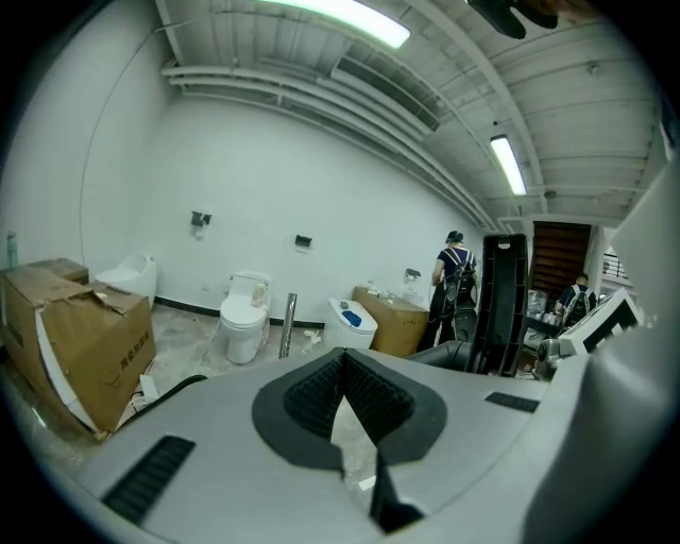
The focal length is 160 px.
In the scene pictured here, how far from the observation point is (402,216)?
2.161m

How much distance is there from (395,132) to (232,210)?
1.949 meters

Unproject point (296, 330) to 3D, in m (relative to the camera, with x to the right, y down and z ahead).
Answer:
(-0.537, 0.718, 1.784)

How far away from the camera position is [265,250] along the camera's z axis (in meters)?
1.601

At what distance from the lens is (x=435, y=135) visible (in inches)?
61.68

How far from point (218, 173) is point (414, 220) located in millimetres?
2583

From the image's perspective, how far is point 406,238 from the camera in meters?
2.250

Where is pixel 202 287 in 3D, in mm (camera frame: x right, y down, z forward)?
(-1507, 188, 1403)

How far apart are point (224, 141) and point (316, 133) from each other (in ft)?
3.359

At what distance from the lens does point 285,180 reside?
60.56 inches

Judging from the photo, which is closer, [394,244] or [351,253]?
[351,253]

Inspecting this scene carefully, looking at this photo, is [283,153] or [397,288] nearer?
[283,153]

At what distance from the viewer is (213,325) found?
4.386 ft

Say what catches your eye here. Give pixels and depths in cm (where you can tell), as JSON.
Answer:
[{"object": "wand", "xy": [286, 323], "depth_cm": 48.9}, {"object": "held nozzle", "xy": [499, 302]}]

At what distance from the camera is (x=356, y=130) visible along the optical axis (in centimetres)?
161.7

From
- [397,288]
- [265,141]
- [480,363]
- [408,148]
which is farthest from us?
[397,288]

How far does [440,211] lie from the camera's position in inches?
96.86

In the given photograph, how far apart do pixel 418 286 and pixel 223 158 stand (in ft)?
10.303
